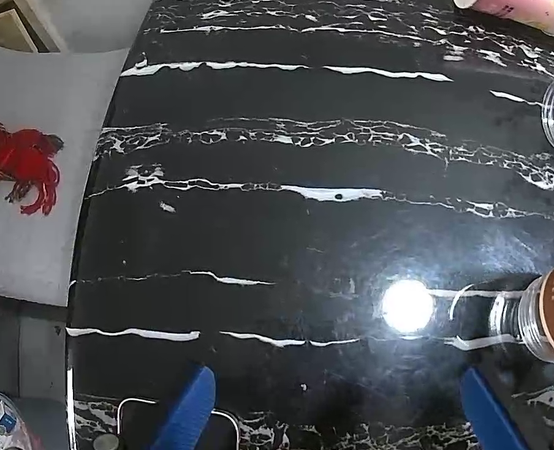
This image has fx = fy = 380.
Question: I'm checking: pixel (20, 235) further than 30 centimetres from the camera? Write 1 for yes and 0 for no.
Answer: 1

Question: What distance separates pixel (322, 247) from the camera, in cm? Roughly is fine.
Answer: 21 centimetres, roughly.

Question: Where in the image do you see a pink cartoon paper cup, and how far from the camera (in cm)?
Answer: (537, 0), 21 centimetres

